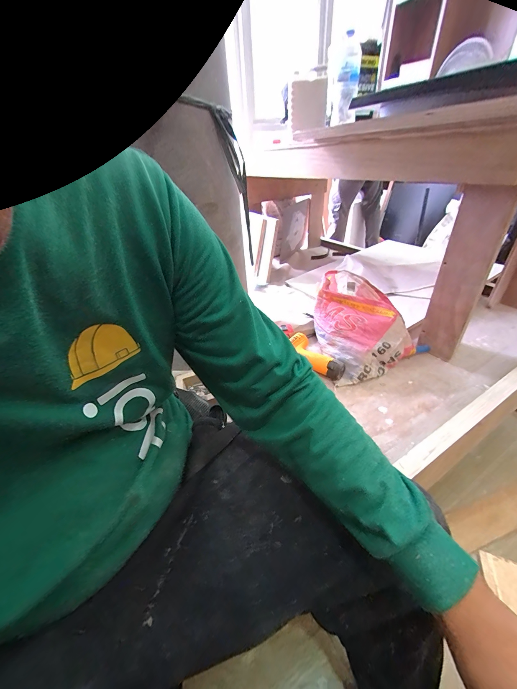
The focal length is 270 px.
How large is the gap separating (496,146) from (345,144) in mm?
402

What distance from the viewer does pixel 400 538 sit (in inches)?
9.59

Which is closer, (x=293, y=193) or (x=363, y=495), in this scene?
(x=363, y=495)

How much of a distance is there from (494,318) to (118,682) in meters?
1.288

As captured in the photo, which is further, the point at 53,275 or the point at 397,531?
the point at 397,531

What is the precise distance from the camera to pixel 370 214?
2.074 m

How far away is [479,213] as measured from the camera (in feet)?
1.858

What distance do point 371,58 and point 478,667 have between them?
1456 millimetres

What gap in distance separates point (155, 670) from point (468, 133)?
916mm

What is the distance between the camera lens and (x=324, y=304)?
82.2cm

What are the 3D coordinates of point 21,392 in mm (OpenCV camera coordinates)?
(-171, 34, 192)

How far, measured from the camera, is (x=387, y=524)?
25.1 centimetres

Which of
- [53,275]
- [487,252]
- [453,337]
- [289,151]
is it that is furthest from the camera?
[289,151]

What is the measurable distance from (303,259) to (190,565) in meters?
1.550

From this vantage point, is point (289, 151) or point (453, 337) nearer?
point (453, 337)

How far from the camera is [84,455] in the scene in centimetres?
26.2

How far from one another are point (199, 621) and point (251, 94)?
108.51 inches

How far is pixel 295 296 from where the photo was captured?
1164mm

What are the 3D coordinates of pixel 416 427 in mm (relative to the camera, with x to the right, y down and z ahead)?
(352, 185, 593)

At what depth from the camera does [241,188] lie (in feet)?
1.927

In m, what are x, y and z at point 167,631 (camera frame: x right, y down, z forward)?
(-0.095, 0.298, 0.277)

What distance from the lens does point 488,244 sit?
0.579 m

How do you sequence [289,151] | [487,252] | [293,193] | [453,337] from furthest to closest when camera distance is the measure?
[293,193], [289,151], [453,337], [487,252]
